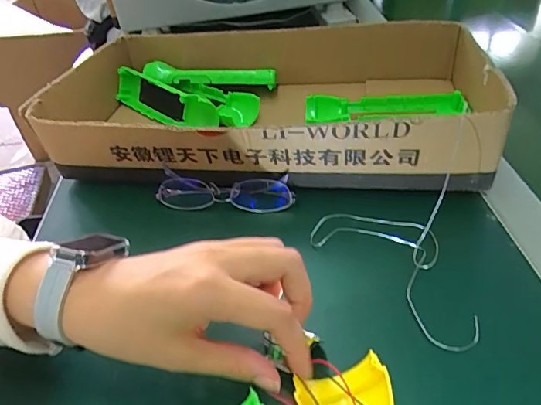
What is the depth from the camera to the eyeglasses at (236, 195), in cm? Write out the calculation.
Opposite edges: (158, 188), (295, 199)
Real size parallel to the image plane: about 12.6 cm
Size in the image = sqrt((295 - 158)^2 + (199 - 188)^2) = 137 px
Focal length: about 430 px
Distance = focal length * real size / size in the image = 430 * 12.6 / 137 = 39.5 cm
